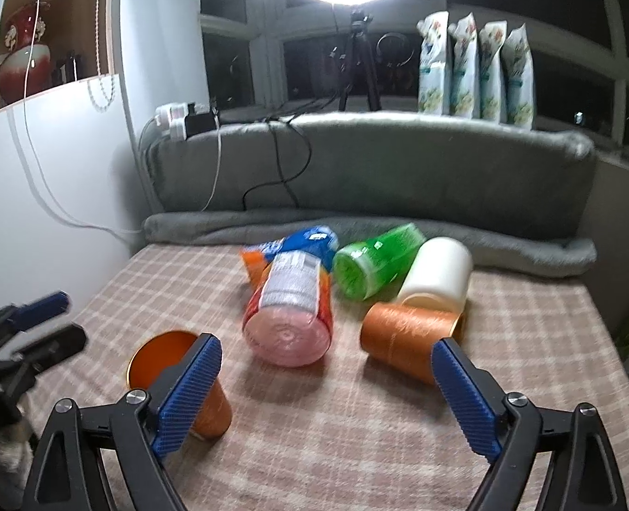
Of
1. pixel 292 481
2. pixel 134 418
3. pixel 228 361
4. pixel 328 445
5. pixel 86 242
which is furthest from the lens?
pixel 86 242

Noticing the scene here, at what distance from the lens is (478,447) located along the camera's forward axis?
0.058m

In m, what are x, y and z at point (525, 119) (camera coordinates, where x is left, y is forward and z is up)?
(-0.405, 0.393, 0.268)

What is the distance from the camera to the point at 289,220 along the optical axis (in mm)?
462

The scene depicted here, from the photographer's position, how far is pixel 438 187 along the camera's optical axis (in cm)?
37.9

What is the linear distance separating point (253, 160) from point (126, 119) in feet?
1.156

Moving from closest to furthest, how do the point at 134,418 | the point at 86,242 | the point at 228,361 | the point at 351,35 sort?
the point at 134,418, the point at 228,361, the point at 351,35, the point at 86,242

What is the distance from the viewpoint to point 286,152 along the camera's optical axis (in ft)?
1.388

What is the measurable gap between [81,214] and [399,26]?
116.9cm

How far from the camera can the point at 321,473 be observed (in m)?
0.173

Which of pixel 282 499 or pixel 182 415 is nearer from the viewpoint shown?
pixel 182 415

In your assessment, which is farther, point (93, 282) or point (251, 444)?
point (93, 282)

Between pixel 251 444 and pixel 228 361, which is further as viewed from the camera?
pixel 228 361

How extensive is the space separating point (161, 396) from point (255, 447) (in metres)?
0.174

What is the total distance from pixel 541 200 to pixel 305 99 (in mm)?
1046

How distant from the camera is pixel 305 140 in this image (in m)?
0.404

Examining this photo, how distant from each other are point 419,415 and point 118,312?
1.394 ft

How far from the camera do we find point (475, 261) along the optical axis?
357 mm

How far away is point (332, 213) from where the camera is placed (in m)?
0.448

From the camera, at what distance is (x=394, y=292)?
34.8 cm

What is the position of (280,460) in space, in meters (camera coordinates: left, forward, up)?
(0.029, 0.186, -0.164)

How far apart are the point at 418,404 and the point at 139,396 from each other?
0.737 feet

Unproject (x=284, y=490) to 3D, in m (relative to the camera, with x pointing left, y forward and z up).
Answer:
(0.025, 0.162, -0.178)
